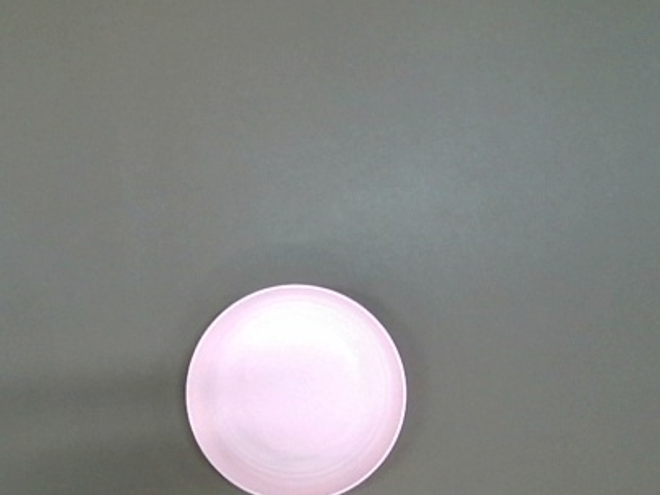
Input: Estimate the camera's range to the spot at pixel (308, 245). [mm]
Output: Roughly 587 millimetres.
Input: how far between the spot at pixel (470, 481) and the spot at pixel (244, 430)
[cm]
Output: Just about 21.7 centimetres.
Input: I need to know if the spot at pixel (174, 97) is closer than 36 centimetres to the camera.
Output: Nope
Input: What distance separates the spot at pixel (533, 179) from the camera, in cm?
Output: 60.1 centimetres from the camera.
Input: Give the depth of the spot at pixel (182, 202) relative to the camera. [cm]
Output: It's 58.3 centimetres away.
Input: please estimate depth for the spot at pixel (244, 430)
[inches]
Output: Roughly 22.4 inches.
